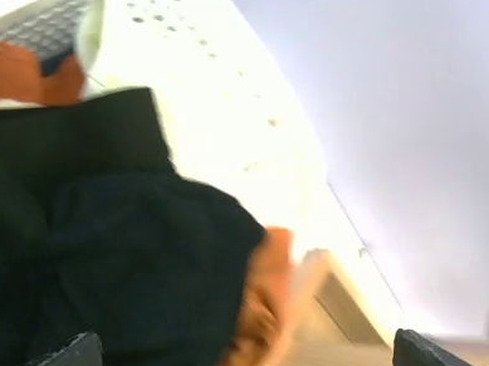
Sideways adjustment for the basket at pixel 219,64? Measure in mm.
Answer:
Should be 33 mm to the left.
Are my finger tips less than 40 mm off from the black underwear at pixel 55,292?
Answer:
No.
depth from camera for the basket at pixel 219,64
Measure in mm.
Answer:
I'd estimate 378 mm.
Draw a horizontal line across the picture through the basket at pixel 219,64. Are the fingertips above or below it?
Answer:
The fingertips appear below the basket at pixel 219,64 in the picture.
